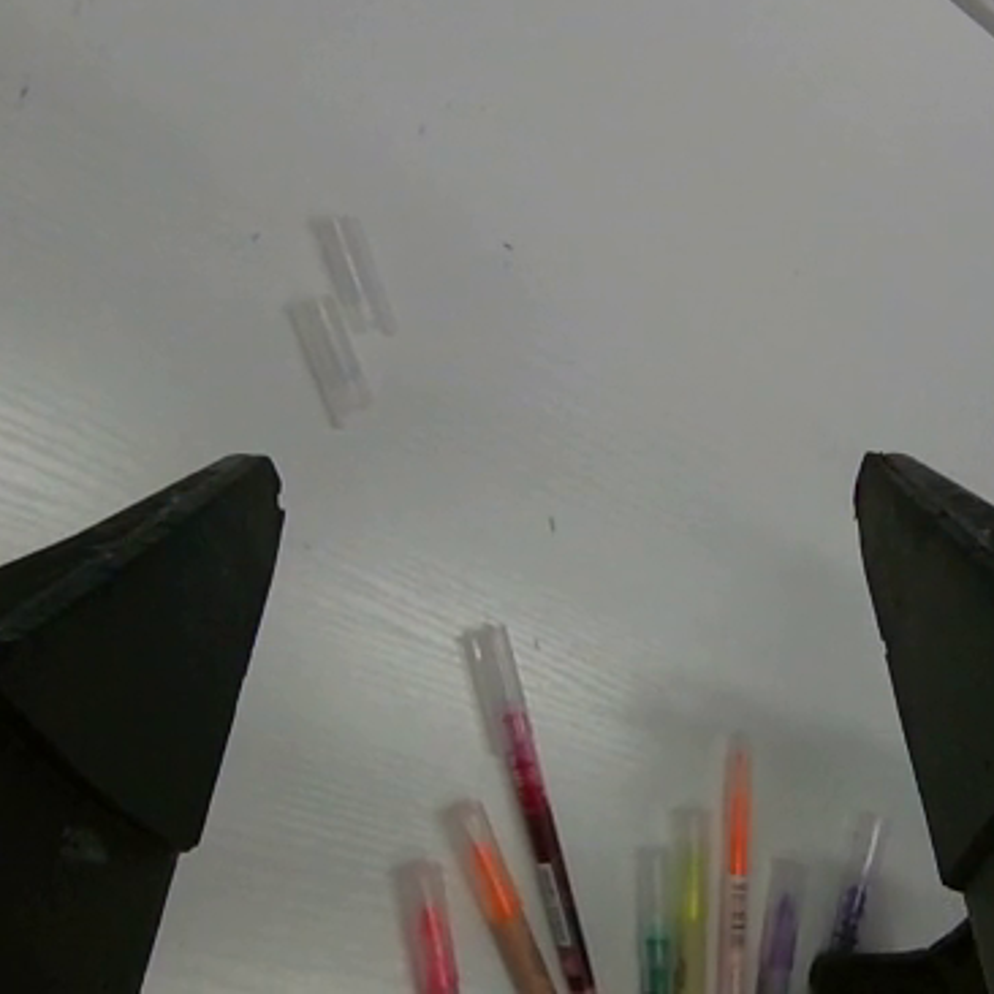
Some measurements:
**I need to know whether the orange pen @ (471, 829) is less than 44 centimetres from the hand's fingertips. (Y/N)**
Y

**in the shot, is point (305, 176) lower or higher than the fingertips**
higher

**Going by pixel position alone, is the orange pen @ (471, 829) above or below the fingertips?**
below

